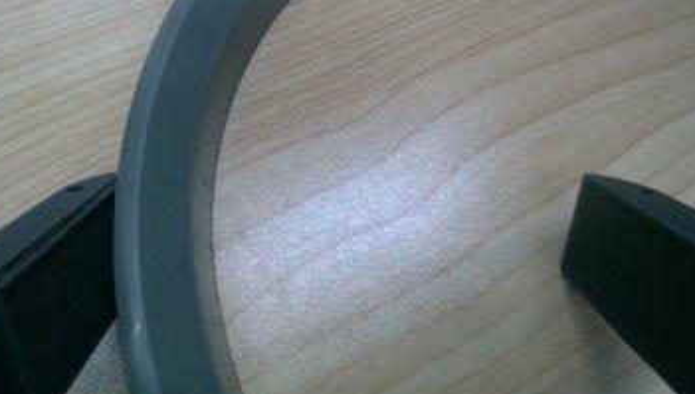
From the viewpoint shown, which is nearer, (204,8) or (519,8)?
(204,8)

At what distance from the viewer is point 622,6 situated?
0.132 m

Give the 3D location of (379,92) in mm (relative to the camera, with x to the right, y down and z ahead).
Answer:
(8, -28, 114)

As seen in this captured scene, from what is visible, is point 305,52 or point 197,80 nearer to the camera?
point 197,80

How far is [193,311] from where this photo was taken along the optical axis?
0.190ft

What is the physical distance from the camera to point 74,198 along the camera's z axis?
0.230 feet

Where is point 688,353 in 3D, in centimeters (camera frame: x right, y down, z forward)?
(5.0, 2.3, 6.5)

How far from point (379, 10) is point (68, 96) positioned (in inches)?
3.47

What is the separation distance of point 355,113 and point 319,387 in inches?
2.57

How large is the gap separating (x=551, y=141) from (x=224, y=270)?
86 mm

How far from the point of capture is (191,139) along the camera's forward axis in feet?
0.228

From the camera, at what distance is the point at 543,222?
0.336ft

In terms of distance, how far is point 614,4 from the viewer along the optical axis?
13.2 cm

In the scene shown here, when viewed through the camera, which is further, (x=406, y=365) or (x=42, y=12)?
(x=42, y=12)

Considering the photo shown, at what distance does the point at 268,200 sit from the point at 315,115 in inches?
1.03

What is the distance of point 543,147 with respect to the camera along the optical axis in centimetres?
11.1

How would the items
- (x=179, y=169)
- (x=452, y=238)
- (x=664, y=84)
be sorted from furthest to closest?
(x=664, y=84)
(x=452, y=238)
(x=179, y=169)

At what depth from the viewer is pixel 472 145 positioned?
0.359ft

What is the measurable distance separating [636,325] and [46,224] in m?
0.096

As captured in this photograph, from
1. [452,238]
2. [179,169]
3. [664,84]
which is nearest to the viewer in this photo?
[179,169]

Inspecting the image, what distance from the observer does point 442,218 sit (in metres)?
0.101

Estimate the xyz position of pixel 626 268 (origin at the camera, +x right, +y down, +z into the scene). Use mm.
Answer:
(47, 12, 74)

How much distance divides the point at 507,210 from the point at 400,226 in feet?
0.085
